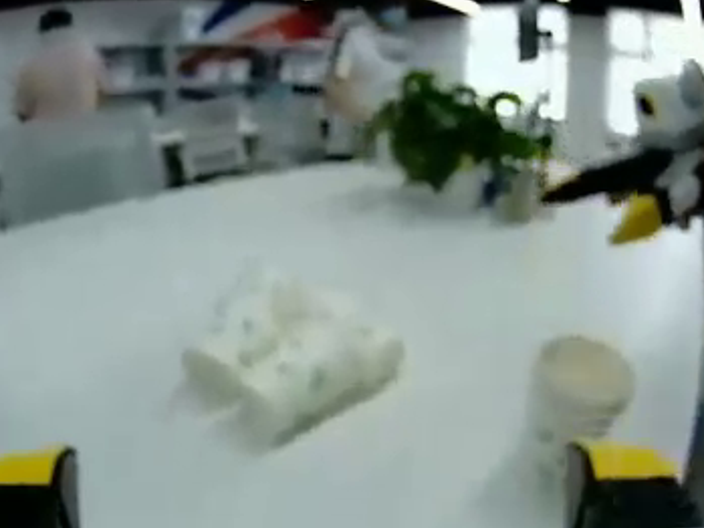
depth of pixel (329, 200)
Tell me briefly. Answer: Seen from the camera, pixel (329, 200) lies at a depth of 100.6 centimeters.
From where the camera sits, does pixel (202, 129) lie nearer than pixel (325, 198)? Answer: Nope.
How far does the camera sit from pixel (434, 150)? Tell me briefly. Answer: Pixel (434, 150) is at a depth of 83.7 centimeters.
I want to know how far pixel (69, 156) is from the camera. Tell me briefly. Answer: Along the camera's viewing axis, pixel (69, 156) is 92.2 centimeters out.
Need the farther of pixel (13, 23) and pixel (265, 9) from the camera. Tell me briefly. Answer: Of pixel (13, 23) and pixel (265, 9), the camera is farther from pixel (265, 9).
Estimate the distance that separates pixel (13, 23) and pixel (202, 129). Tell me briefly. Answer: A string stretched from pixel (13, 23) to pixel (202, 129) would measure 312.8 centimeters.
